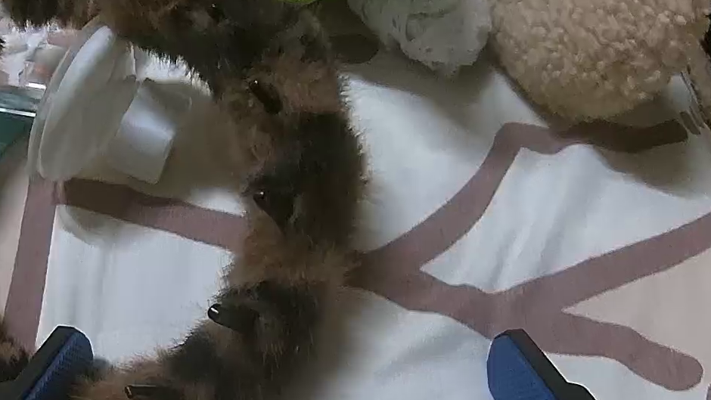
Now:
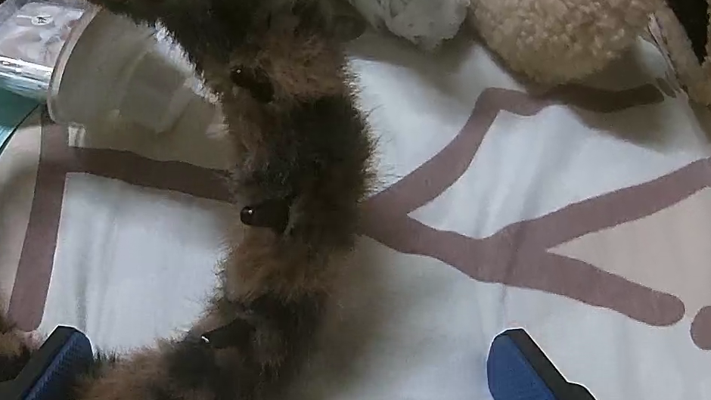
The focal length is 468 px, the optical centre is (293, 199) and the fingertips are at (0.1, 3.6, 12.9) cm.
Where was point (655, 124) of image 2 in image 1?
[679, 165]
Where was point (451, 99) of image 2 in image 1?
[468, 133]
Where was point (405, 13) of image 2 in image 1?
[422, 37]
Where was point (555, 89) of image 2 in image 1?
[579, 126]
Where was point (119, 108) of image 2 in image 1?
[111, 140]
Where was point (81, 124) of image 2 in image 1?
[69, 154]
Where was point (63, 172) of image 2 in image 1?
[52, 204]
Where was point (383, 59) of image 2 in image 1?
[396, 86]
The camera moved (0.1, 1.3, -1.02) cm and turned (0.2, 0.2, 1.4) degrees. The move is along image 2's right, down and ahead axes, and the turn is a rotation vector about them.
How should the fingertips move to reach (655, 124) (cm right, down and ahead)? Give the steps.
Same point in image 1: (679, 165)
Lens distortion: too large to triangulate
Depth by eye ≈ 13.5 cm
Right of the camera ≈ 13.6 cm
Down from the camera ≈ -2.8 cm
Offset = (right, down, depth) - fingertips = (13.6, -2.8, 13.5) - (0.1, 3.6, 12.9) = (13.5, -6.4, 0.6) cm
Between the fingers? no
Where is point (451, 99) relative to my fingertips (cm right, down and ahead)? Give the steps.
Same point in image 1: (468, 133)
Lens distortion: too large to triangulate
Depth by eye ≈ 15.8 cm
Right of the camera ≈ 5.7 cm
Down from the camera ≈ -3.6 cm
Offset = (right, down, depth) - fingertips = (5.7, -3.6, 15.8) - (0.1, 3.6, 12.9) = (5.6, -7.2, 2.9) cm
Between the fingers? no
